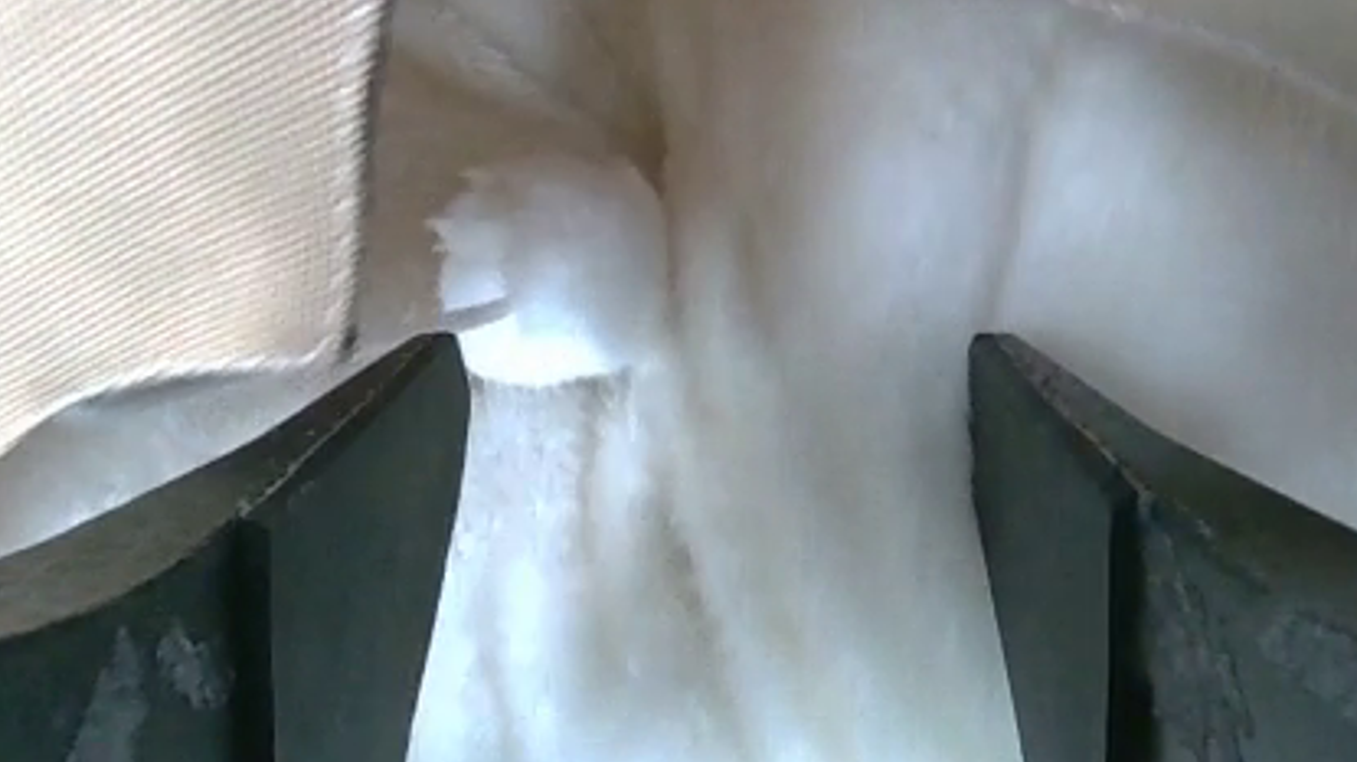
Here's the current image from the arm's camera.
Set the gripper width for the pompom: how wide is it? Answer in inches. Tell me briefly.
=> Around 1.1 inches across.
